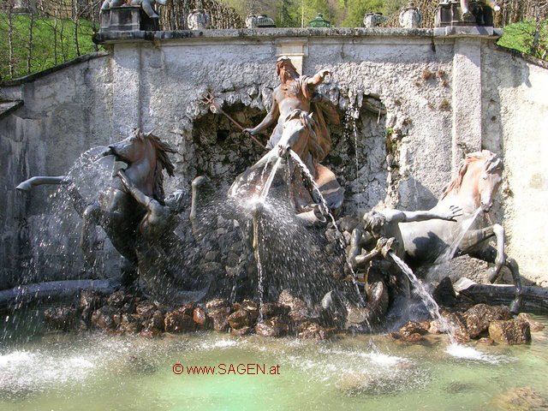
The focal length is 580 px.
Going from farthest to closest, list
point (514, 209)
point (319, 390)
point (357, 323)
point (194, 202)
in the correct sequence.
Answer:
1. point (514, 209)
2. point (194, 202)
3. point (357, 323)
4. point (319, 390)

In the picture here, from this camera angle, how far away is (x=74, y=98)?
24.7 ft

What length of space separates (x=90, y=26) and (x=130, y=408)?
10285 mm

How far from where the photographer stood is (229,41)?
758 centimetres

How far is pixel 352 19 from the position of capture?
19031 mm

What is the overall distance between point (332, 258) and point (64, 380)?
2.78 meters

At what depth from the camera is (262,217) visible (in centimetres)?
541

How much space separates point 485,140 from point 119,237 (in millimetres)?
4819

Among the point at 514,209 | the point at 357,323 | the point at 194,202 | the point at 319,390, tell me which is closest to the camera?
the point at 319,390

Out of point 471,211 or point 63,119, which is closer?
point 471,211

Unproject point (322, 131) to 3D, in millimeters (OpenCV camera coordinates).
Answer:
(569, -871, 6773)

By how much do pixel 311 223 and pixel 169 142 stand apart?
269cm

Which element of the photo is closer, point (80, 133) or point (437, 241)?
point (437, 241)

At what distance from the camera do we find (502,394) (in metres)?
3.49

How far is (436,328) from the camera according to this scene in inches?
189

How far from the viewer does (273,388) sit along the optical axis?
356 cm

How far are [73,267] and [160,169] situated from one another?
2632 mm

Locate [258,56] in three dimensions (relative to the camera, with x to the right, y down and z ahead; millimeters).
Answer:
(-208, -1966, 7578)

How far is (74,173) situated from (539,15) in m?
7.18

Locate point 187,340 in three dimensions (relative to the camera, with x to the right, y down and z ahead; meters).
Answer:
(-0.69, 1.07, 4.56)

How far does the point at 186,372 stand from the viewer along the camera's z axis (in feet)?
12.6

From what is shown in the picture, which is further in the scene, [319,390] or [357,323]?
[357,323]

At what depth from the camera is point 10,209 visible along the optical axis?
672cm
